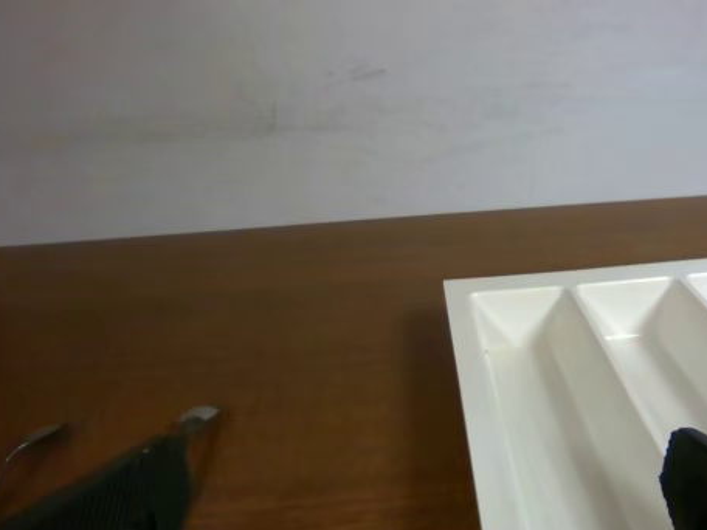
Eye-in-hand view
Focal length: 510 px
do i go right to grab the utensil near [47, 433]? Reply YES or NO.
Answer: NO.
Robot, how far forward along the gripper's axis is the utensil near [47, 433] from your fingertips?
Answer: Around 18.8 cm.
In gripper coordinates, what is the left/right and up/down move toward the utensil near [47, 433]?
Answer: Left by 26.1 cm, then down by 17.2 cm.
